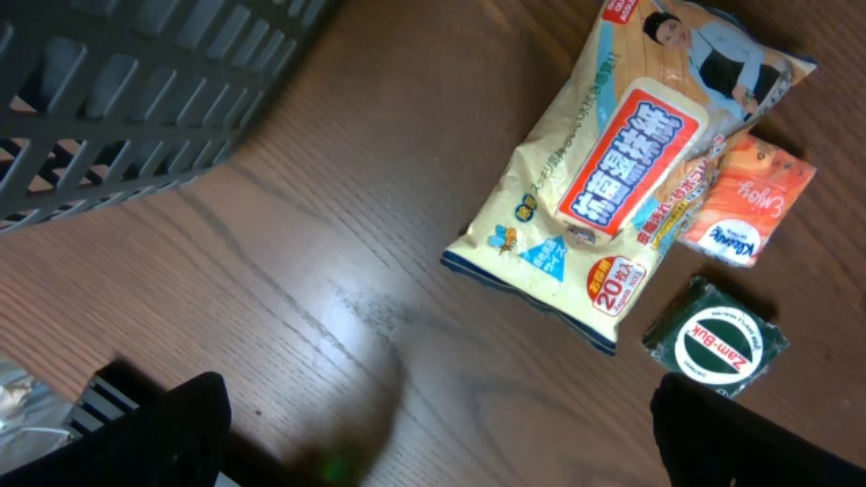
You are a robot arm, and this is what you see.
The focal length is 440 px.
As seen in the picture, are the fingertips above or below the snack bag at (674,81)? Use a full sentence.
The fingertips appear below the snack bag at (674,81) in the picture.

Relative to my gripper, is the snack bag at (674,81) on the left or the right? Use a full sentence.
The lateral correction needed for the snack bag at (674,81) is to the right.

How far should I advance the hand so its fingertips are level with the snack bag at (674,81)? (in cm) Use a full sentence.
Ignoring sideways offset, the snack bag at (674,81) is ahead of the fingertips along the gripper's pointing direction by 18.3 centimeters.

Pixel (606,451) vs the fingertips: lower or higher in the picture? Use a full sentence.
Pixel (606,451) is lower in the picture.

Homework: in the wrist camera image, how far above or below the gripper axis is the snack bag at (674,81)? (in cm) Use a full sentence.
Measured in the wrist cam image, the snack bag at (674,81)'s vertical distance from the end effector's aim line is 4.7 centimeters up.

